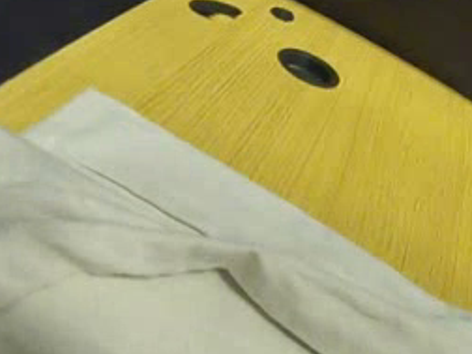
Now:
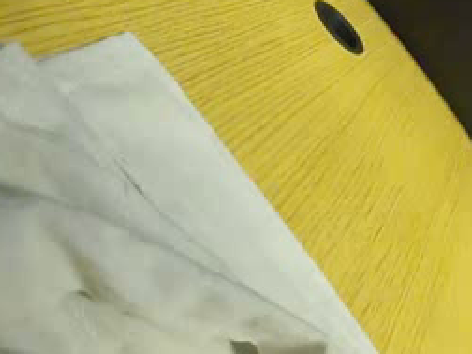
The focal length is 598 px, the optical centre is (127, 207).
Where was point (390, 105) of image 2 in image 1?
[391, 102]
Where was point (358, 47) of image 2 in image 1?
[334, 79]
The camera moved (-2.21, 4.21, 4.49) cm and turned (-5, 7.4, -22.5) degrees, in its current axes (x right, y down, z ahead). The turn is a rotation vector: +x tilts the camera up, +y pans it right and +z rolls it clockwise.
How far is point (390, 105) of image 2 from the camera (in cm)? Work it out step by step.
In image 1: (391, 102)
Lens distortion: too large to triangulate
Depth by eye: about 39.4 cm
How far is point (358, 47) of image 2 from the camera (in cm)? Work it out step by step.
In image 1: (334, 79)
Lens distortion: too large to triangulate
Depth by eye: about 41.3 cm
